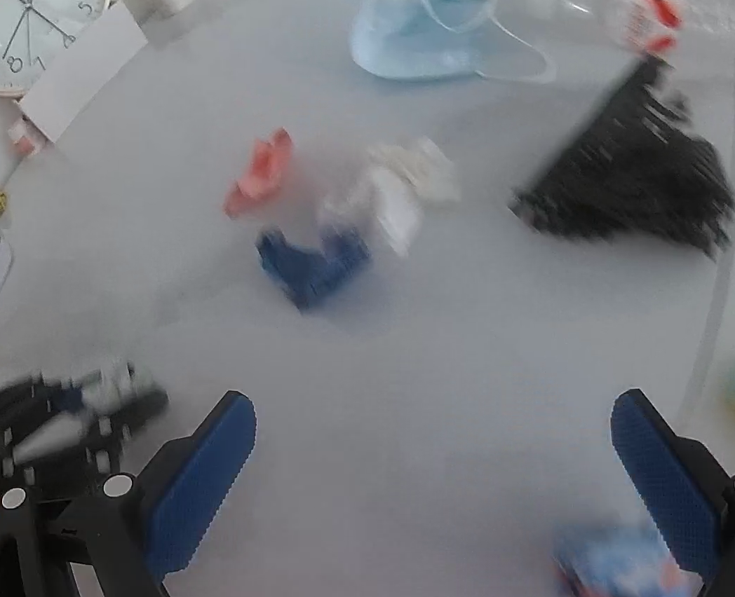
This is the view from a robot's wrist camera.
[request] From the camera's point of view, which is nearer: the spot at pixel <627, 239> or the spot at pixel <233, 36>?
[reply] In the comparison between the spot at pixel <627, 239> and the spot at pixel <233, 36>, the closer to the camera is the spot at pixel <627, 239>.
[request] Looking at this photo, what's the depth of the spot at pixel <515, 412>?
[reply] The spot at pixel <515, 412> lies at roughly 18.6 cm from the camera.
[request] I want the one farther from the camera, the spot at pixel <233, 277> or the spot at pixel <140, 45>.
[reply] Between the spot at pixel <140, 45> and the spot at pixel <233, 277>, the one that lies farther from the camera is the spot at pixel <140, 45>.
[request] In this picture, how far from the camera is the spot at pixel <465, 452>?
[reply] The spot at pixel <465, 452> has a depth from the camera of 18.5 cm.
